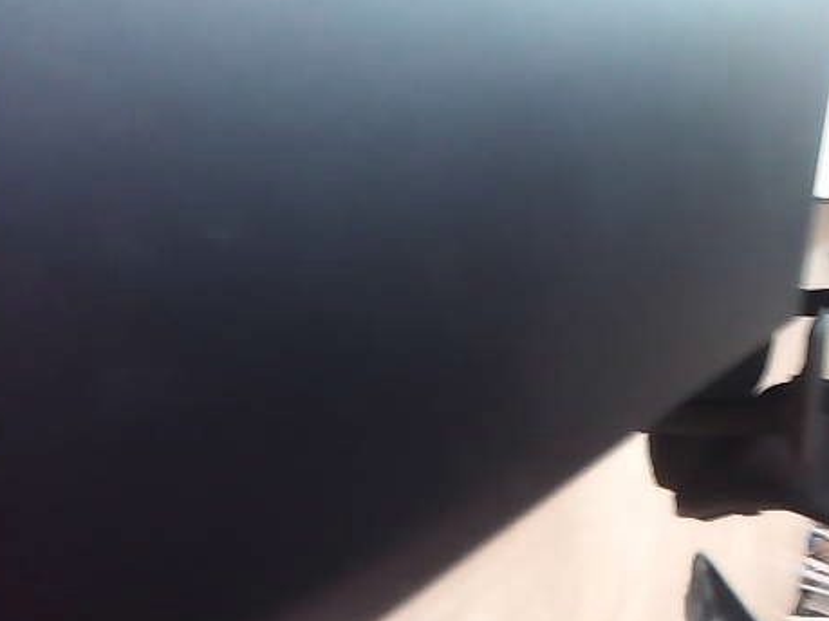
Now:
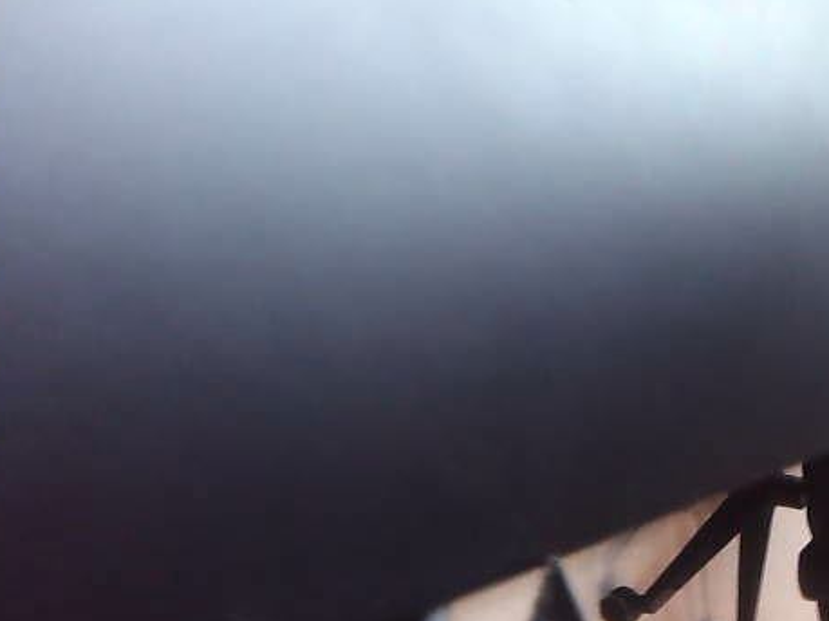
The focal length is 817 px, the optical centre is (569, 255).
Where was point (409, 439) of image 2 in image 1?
[432, 322]
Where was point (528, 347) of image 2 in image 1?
[552, 210]
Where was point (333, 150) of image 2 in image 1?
out of view
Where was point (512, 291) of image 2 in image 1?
[543, 144]
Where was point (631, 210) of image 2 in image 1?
[660, 50]
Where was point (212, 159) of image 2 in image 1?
out of view
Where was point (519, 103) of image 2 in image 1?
out of view
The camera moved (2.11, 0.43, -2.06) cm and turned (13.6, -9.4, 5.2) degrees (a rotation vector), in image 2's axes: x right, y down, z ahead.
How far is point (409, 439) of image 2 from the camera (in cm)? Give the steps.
Same point in image 1: (432, 322)
Lens distortion: small
With the camera's turn undone = (432, 322) rotated by (-13.6, 9.4, -5.2) degrees = (580, 530)
Parallax in x = 580 - 409 = 171 px
Pixels from centre = 580 - 569 = 11 px
Depth = (focal length · move right - pixels from centre · move ahead) / parallax = (817 · 2.11 - 11 · (-2.06)) / 171 = (1723.87 - (-22.66)) / 171 = 1746.53 / 171 = 10.2 cm
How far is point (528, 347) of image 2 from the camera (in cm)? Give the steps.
Same point in image 1: (552, 210)
Lens distortion: small
With the camera's turn undone = (552, 210) rotated by (-13.6, 9.4, -5.2) degrees = (693, 402)
Parallax in x = 693 - 528 = 165 px
Pixels from centre = 693 - 569 = 124 px
Depth = (focal length · move right - pixels from centre · move ahead) / parallax = (817 · 2.11 - 124 · (-2.06)) / 165 = (1723.87 - (-255.44)) / 165 = 1979.31 / 165 = 12.0 cm
